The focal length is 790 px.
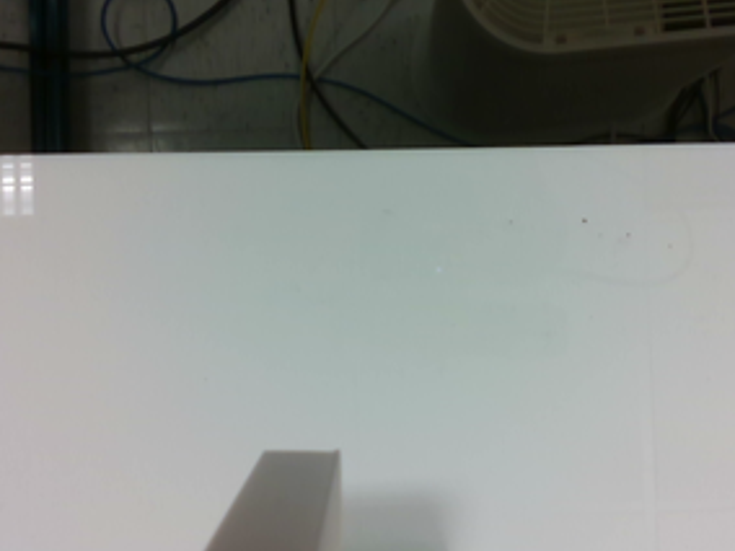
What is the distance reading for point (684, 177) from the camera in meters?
0.297

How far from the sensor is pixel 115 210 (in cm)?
30.0

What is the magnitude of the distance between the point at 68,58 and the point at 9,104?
0.117 m

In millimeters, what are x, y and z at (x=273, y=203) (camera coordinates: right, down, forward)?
(-36, -27, 299)

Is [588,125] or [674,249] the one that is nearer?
[674,249]

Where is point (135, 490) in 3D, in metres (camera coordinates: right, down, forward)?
(-0.087, 0.080, 0.301)

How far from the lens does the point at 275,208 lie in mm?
299

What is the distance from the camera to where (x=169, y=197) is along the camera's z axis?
0.299 m

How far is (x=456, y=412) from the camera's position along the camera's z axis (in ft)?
0.982

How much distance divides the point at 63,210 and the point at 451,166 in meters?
0.146

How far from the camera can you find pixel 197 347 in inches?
11.82

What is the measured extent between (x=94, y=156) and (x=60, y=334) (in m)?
0.068

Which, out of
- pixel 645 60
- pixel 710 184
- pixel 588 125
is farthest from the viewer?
pixel 588 125

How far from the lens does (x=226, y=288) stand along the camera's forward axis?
300 millimetres

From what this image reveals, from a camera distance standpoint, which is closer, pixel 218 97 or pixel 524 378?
pixel 524 378

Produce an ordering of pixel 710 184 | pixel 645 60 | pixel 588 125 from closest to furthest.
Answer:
pixel 710 184
pixel 645 60
pixel 588 125

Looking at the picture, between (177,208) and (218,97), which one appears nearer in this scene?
(177,208)

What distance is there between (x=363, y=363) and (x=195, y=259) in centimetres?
7.4

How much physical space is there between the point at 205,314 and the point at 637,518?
0.179 metres

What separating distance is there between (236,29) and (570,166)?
1.037 meters

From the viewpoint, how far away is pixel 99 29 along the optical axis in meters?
1.239

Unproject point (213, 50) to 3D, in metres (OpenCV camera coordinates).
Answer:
(-0.239, -0.350, 1.239)

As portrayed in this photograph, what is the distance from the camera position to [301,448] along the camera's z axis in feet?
0.987
